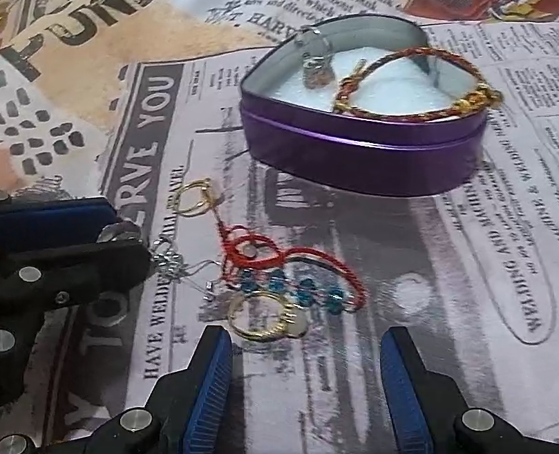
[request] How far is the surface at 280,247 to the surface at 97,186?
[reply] 8.8 centimeters
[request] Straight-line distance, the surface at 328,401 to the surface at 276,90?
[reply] 12.7 centimeters
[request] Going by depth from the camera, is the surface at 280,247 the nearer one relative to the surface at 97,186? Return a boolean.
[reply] true
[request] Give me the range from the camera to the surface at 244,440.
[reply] 10.7 centimeters
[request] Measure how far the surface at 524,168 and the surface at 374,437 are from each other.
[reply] 13.0 centimeters
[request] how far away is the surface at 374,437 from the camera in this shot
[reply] 10.5 centimeters
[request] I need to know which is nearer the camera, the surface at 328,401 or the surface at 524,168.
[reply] the surface at 328,401
